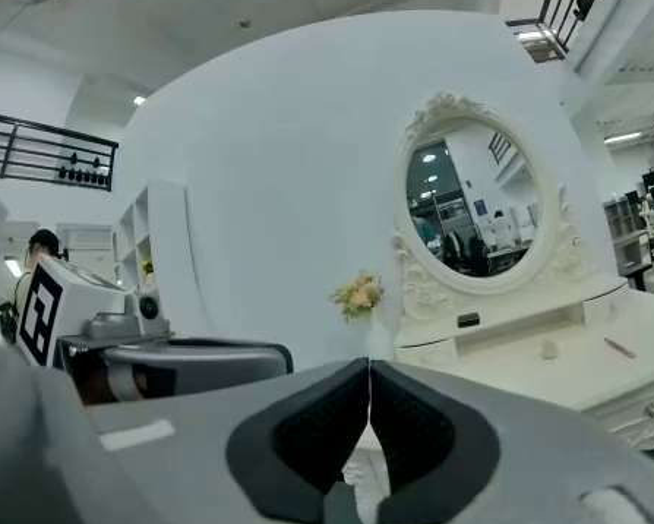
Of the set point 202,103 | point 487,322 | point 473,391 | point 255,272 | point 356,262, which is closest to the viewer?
point 473,391

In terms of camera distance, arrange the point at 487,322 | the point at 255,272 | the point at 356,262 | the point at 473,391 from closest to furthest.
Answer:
1. the point at 473,391
2. the point at 487,322
3. the point at 356,262
4. the point at 255,272

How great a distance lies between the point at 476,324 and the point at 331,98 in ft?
3.377

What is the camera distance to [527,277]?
20.00 inches

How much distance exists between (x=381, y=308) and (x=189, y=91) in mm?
2177

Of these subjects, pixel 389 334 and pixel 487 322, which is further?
pixel 389 334

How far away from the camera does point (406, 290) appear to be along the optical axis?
0.705 m

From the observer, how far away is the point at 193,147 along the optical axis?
1331 mm

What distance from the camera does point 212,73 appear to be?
129.4 cm

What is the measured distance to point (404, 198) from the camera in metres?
0.698

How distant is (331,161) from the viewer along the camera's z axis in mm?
842

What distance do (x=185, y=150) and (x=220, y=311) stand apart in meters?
1.148

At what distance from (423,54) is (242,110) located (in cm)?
99.3

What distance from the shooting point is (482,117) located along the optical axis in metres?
0.542

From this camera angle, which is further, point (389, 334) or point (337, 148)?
point (337, 148)

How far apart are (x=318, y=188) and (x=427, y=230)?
0.467 m

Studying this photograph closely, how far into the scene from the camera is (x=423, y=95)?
2.092 ft

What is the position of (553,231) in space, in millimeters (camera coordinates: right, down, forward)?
(691, -88, 459)

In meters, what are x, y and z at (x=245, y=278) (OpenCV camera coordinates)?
(-0.412, 0.085, 1.106)

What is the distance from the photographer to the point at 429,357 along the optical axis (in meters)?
0.544

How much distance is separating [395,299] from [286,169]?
28.67 inches

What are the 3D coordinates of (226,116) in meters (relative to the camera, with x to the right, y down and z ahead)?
(-0.648, -0.868, 1.173)

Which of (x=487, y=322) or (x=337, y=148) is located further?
(x=337, y=148)
